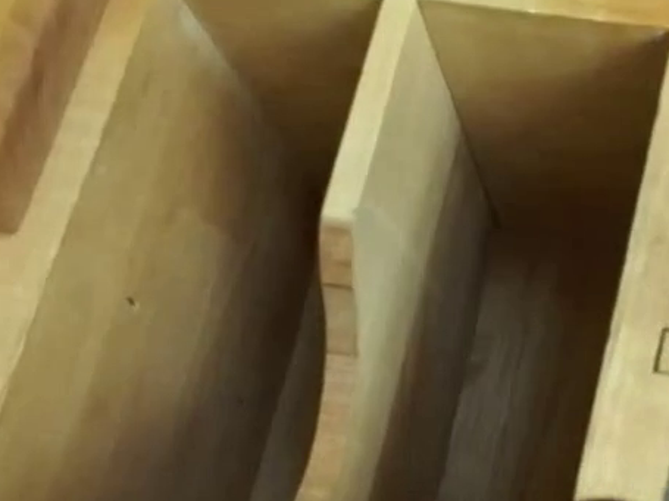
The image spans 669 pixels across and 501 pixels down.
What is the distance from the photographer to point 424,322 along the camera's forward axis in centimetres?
31.3

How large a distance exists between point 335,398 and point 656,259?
87mm

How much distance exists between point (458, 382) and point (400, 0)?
0.144 metres

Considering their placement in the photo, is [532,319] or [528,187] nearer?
[528,187]

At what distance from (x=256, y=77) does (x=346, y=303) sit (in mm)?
98

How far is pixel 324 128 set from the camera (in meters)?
0.347

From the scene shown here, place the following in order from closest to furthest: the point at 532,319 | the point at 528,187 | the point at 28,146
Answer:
the point at 28,146, the point at 528,187, the point at 532,319

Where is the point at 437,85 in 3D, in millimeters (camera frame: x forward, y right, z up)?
(293, 28, 44)

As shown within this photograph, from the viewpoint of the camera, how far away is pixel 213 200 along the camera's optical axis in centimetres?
32.9

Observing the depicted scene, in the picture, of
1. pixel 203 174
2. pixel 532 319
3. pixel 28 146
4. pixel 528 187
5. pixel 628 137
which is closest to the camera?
pixel 28 146

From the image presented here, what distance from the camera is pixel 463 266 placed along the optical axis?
0.351 metres

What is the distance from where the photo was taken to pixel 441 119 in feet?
0.985

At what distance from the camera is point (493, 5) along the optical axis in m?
0.261

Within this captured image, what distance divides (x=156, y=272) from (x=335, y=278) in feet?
0.227

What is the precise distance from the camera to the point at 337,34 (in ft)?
0.968

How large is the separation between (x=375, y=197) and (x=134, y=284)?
0.073 metres

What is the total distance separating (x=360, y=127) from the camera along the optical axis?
25.7 centimetres

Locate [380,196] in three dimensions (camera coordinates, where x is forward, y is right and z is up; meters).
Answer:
(0.262, 0.011, 0.013)

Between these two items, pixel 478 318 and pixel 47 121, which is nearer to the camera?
pixel 47 121

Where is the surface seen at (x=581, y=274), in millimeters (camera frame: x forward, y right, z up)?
(374, 87, -8)

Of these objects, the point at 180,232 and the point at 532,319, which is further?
the point at 532,319

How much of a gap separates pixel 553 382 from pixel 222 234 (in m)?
0.121

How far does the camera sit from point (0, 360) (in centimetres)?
25.9
